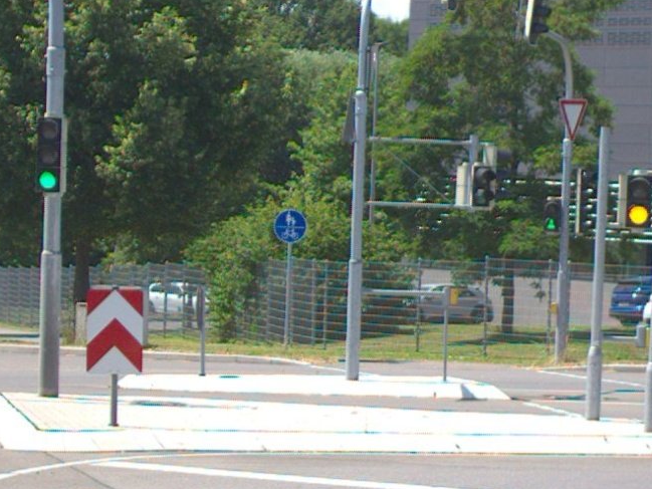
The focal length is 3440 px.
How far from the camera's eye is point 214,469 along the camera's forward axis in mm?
26827

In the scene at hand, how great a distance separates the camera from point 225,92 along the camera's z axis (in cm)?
7040

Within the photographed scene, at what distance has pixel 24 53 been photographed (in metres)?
69.8

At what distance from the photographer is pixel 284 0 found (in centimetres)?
7251

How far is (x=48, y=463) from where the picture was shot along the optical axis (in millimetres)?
27285

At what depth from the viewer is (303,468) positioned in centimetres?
2687

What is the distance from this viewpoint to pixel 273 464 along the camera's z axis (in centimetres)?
2771

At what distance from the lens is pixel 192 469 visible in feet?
87.5

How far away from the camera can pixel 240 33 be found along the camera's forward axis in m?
72.7
